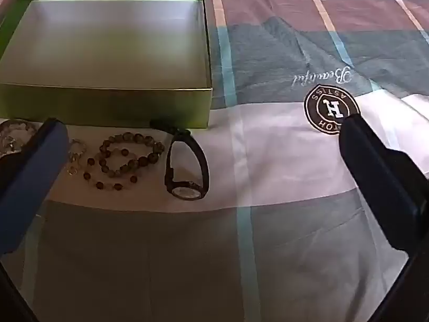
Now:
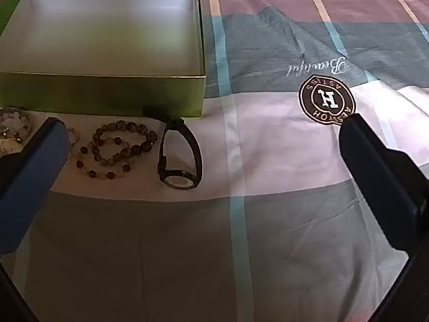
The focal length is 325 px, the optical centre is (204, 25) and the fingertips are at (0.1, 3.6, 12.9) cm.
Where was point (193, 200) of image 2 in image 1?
[201, 211]
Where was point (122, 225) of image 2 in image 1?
[130, 236]
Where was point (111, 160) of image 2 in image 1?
[118, 171]
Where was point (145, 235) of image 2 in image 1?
[153, 245]
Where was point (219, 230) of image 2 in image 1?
[226, 240]
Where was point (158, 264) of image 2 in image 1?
[166, 274]
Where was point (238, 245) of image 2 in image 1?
[245, 254]
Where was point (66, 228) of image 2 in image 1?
[74, 238]
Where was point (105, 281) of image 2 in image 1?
[114, 290]
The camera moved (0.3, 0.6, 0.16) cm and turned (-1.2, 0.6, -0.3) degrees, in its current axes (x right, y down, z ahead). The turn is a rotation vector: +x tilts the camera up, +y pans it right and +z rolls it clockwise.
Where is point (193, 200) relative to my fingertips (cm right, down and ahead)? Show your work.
Same point in image 1: (201, 211)
Lens distortion: too large to triangulate
Depth: about 28.7 cm
Right of the camera: about -1.1 cm
Down from the camera: about 17.2 cm
Offset = (right, down, depth) - fingertips = (-1.1, 17.2, 28.7) - (0.1, 3.6, 12.9) = (-1.2, 13.6, 15.8) cm
Between the fingers? no
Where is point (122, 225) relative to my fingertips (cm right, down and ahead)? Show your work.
Same point in image 1: (130, 236)
Lens distortion: too large to triangulate
Depth: about 25.8 cm
Right of the camera: about -7.8 cm
Down from the camera: about 18.9 cm
Offset = (right, down, depth) - fingertips = (-7.8, 18.9, 25.8) - (0.1, 3.6, 12.9) = (-7.9, 15.3, 12.9) cm
Between the fingers? no
